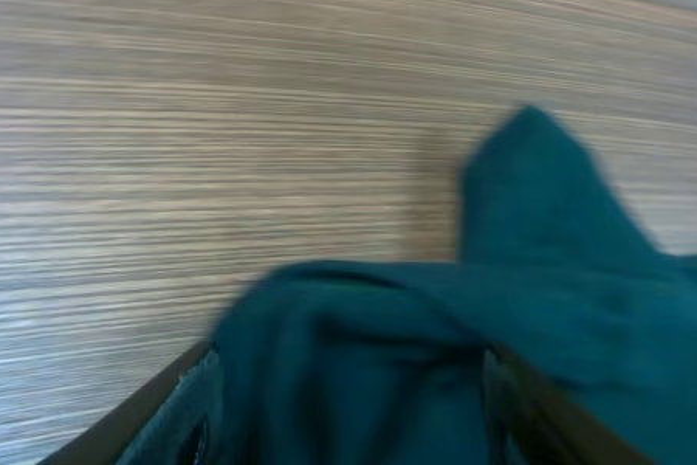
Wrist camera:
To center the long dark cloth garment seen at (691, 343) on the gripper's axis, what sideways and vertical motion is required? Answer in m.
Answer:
Right: 0.132 m / down: 0.069 m.
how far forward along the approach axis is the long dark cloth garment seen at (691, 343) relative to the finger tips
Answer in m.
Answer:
Around 0.078 m.
